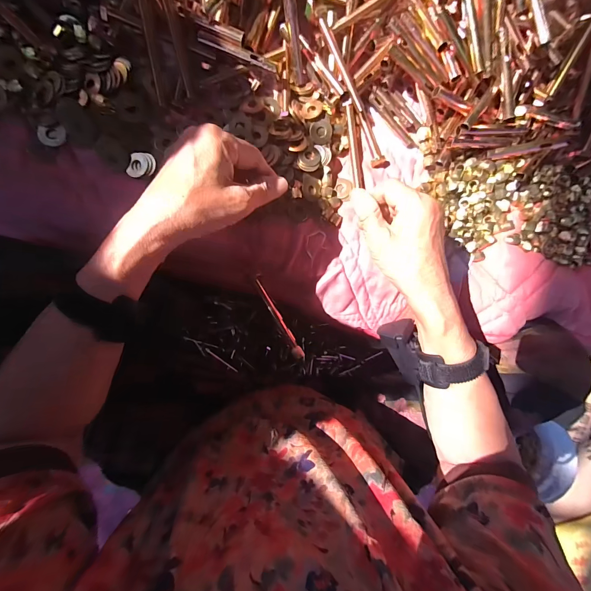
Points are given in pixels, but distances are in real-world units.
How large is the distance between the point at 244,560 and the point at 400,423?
30.6cm

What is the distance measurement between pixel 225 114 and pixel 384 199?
0.655ft

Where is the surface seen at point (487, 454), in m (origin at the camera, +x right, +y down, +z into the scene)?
(0.181, 0.150, 0.281)

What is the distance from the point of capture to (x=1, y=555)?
15.5 cm

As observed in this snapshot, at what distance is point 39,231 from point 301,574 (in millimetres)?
386

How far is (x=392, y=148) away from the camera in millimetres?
370

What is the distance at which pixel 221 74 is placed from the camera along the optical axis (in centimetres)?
33.1

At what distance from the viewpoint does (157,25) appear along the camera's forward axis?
11.84 inches

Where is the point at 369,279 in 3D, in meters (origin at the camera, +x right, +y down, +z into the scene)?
(0.089, -0.019, 0.363)

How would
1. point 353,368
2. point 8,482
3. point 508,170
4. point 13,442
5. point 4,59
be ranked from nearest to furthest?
point 8,482
point 13,442
point 4,59
point 508,170
point 353,368

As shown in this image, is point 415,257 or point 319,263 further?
point 319,263

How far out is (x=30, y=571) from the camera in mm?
158

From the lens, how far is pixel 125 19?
0.969ft

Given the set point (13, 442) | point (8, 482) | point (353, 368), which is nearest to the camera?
point (8, 482)

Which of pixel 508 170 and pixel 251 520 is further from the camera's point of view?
pixel 508 170

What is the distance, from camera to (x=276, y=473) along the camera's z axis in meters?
0.293

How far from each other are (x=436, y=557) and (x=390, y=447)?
0.235 metres

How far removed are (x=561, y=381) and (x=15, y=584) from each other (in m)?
0.530

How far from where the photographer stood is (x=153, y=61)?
0.303 meters

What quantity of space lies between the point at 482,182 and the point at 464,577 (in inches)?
15.37

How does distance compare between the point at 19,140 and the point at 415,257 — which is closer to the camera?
the point at 415,257

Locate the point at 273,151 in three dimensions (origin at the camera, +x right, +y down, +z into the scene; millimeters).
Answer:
(-24, -155, 332)

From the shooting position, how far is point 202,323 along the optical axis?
722 mm
